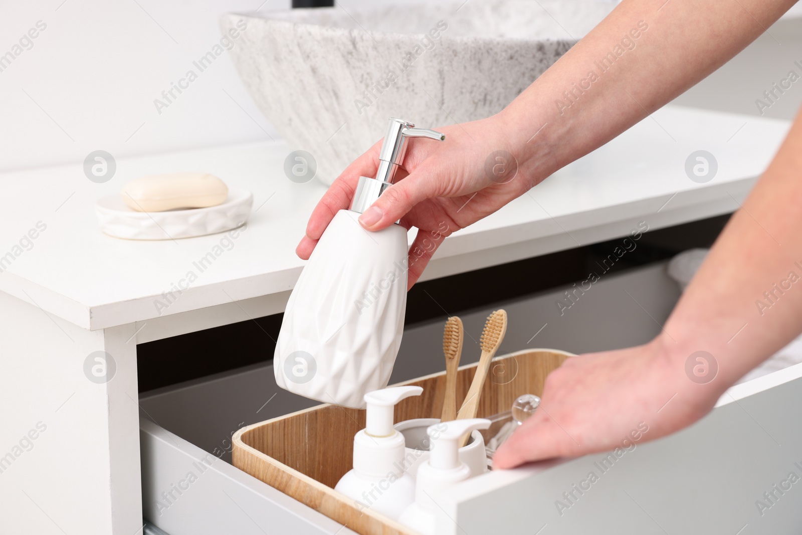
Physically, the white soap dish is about 4.8 inches in length.
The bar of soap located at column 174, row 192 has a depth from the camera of 36.8 inches.
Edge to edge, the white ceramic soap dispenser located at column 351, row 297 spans 2.9 inches.
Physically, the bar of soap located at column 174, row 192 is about 3.4 inches in length.
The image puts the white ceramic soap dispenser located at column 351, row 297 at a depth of 30.1 inches.
